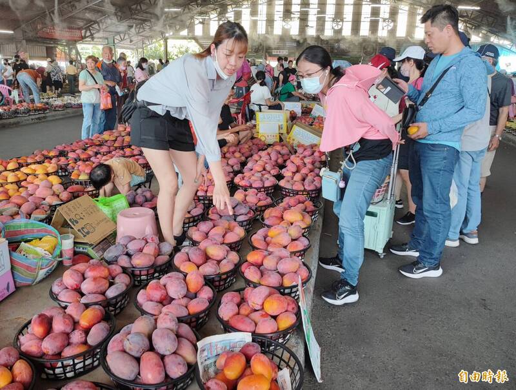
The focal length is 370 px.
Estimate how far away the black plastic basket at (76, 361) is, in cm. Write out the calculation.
Opposite edges: (14, 336), (114, 328)
Real size ~ 37.4 cm
Size in the image = sqrt((114 - 14)**2 + (336 - 328)**2) = 100 px
Distance = focal length * real size / size in the image = 370 * 37.4 / 100 = 138.4 cm
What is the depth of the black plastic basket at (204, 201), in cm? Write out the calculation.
Opposite edges: (193, 199), (212, 200)
Real size ~ 15.7 cm
Size in the image = sqrt((212 - 193)**2 + (200 - 199)**2) = 19 px
Distance = focal length * real size / size in the image = 370 * 15.7 / 19 = 305.7 cm
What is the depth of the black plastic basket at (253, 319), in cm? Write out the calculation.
Opposite edges: (219, 303), (297, 320)
Real size ~ 33.5 cm
Size in the image = sqrt((297 - 219)**2 + (320 - 303)**2) = 80 px
Distance = focal length * real size / size in the image = 370 * 33.5 / 80 = 154.9 cm
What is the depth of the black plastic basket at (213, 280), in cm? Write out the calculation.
Opposite edges: (172, 265), (237, 272)
Real size ~ 35.4 cm
Size in the image = sqrt((237 - 172)**2 + (272 - 265)**2) = 65 px
Distance = focal length * real size / size in the image = 370 * 35.4 / 65 = 201.5 cm
